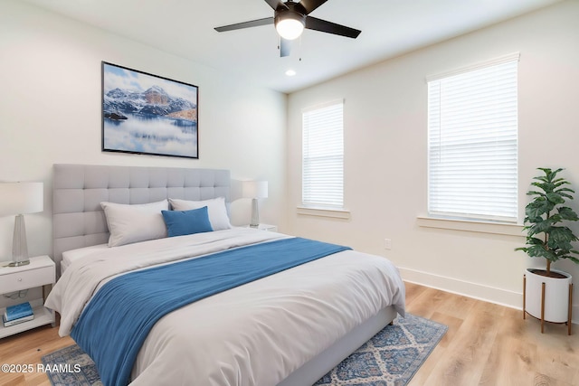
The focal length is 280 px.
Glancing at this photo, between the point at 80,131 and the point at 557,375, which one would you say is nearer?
the point at 557,375

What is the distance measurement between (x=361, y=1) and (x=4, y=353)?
12.5 feet

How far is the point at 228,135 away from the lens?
13.3ft

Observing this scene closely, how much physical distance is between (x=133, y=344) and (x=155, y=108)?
2.74 metres

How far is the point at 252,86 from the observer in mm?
4320

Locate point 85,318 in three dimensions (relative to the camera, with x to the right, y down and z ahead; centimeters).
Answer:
(-121, 74, 168)

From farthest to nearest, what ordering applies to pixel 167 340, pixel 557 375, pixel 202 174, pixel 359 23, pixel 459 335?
pixel 202 174 > pixel 359 23 > pixel 459 335 > pixel 557 375 > pixel 167 340

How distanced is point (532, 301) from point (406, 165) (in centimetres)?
174

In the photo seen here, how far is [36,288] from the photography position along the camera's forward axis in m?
2.56

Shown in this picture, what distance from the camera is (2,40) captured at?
2.38 metres

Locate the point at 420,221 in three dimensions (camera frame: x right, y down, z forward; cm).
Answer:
(154, 34, 334)

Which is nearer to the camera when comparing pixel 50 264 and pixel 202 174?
pixel 50 264

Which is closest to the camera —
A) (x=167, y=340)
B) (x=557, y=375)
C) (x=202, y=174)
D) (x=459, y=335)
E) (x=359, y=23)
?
(x=167, y=340)

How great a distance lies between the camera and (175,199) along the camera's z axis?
3.30 meters

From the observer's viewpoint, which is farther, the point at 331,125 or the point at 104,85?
the point at 331,125

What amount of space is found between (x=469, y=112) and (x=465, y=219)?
1.13 metres

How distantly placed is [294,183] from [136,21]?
3.01 meters

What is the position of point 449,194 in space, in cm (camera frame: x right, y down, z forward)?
(176, 2, 314)

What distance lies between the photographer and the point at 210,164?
3861 millimetres

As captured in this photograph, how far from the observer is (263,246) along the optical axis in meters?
2.55

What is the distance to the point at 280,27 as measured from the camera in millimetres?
1931

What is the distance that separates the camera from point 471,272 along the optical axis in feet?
9.78

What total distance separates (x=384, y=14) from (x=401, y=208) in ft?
6.87
